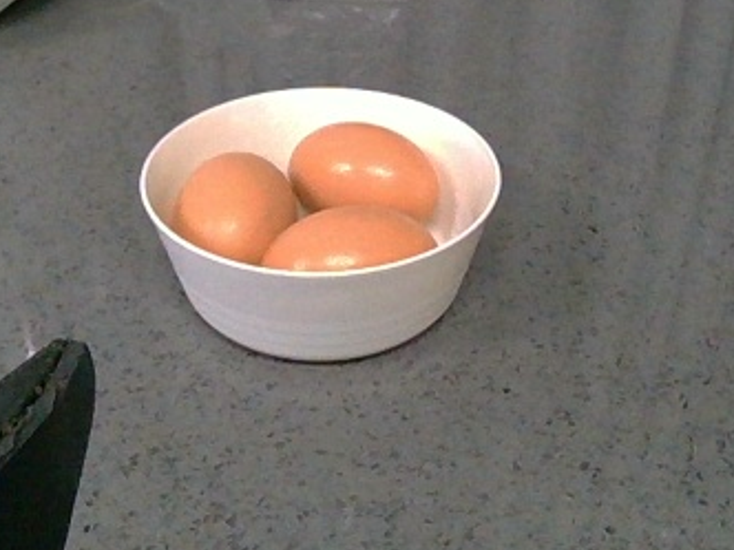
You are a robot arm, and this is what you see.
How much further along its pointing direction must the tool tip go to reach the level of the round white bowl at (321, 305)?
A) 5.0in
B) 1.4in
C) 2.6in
A
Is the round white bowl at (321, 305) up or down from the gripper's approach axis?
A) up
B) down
B
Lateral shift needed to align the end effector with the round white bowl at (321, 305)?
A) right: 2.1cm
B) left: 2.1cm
B
